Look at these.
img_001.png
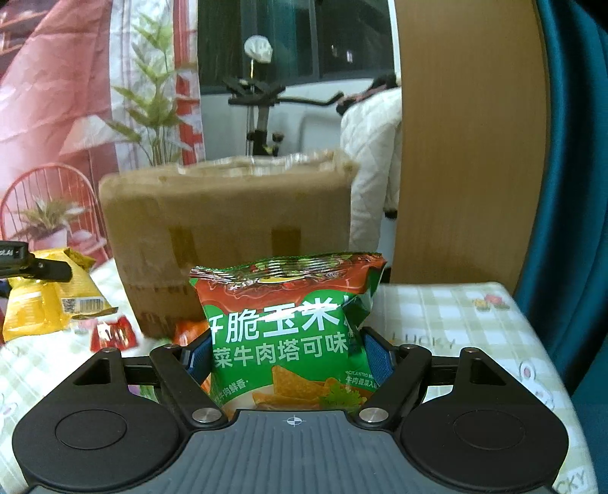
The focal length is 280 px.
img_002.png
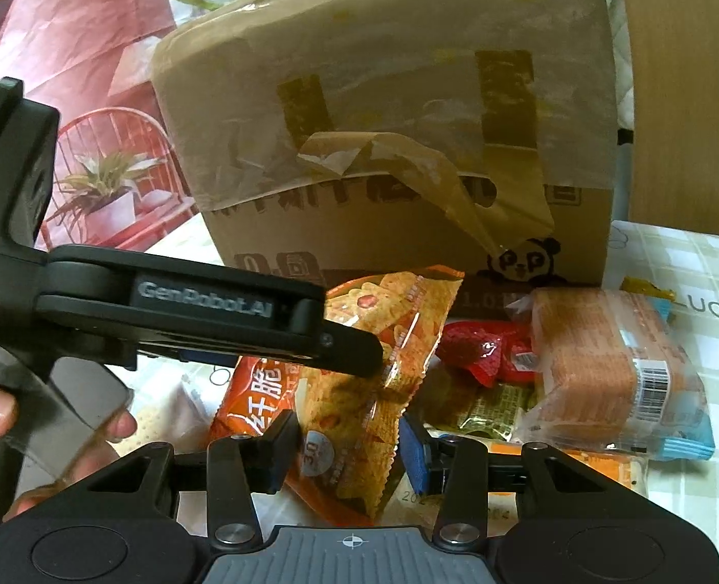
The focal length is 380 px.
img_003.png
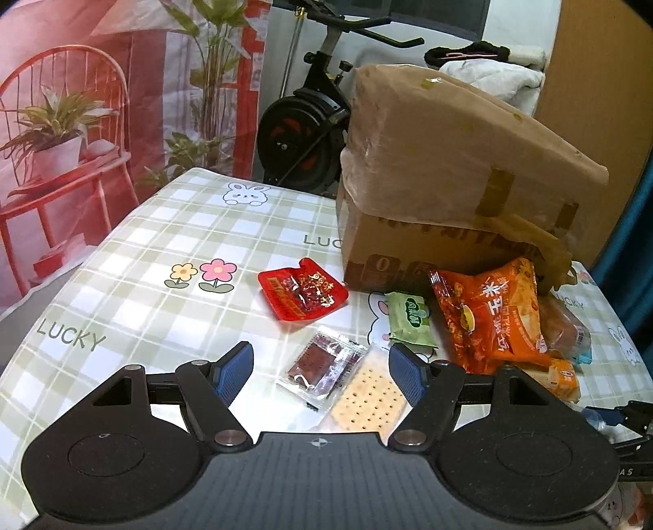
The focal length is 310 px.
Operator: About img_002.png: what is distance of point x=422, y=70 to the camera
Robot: 17.1 centimeters
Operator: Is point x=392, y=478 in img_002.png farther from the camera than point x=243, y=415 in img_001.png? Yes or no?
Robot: yes
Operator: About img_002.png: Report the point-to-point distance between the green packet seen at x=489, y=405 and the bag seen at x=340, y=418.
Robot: 10.1 centimeters
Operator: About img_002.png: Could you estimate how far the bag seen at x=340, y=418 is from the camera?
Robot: 13.3 centimeters
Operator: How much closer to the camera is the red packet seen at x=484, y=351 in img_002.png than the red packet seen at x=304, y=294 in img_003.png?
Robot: 10.4 centimeters
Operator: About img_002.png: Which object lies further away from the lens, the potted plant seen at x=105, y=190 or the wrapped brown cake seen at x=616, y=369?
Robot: the potted plant
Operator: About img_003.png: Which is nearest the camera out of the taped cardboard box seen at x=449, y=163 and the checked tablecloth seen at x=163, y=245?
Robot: the taped cardboard box
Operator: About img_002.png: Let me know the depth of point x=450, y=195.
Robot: 15.7 centimeters
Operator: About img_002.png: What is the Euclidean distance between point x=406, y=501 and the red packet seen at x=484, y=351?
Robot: 9.6 centimeters
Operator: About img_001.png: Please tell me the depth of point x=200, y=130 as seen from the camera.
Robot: 110.8 centimeters
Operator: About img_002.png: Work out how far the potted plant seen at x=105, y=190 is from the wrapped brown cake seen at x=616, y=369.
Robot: 108.3 centimeters
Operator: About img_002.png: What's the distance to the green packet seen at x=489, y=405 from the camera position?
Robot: 19.5 centimeters
